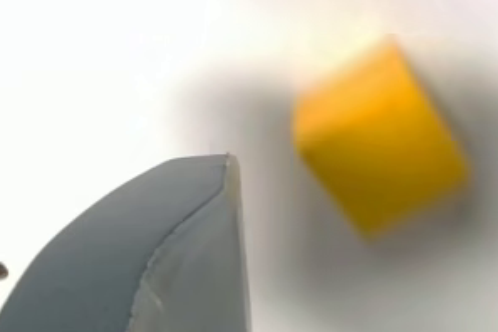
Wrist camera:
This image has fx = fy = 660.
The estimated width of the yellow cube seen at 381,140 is 4.1 centimetres.
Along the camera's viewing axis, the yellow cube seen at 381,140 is 19.5 centimetres out.
